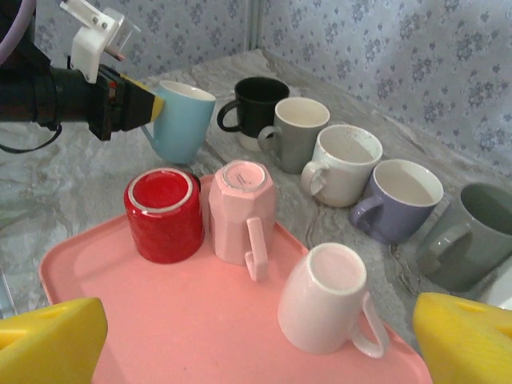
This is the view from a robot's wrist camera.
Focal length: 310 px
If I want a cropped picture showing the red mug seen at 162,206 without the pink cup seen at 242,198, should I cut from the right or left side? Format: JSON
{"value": "right"}
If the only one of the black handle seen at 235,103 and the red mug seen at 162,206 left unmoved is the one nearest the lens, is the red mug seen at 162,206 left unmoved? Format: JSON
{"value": "yes"}
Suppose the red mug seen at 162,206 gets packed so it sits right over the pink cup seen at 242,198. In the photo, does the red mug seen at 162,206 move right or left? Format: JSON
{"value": "right"}
